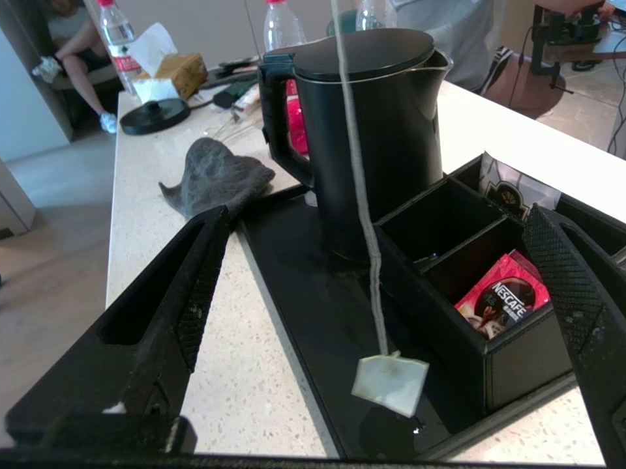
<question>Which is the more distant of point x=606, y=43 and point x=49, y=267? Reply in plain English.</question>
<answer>Point x=49, y=267, I'd say.</answer>
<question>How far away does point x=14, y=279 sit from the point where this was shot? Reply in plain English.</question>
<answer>Depth: 217.7 cm.</answer>
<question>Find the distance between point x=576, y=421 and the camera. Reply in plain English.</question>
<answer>Looks like 25.5 cm.</answer>
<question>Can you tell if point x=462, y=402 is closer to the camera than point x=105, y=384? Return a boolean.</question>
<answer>False</answer>
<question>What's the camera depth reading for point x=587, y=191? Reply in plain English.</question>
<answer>Maybe 43.1 cm.</answer>
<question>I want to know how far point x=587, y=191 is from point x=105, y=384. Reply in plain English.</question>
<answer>Just about 49.6 cm.</answer>
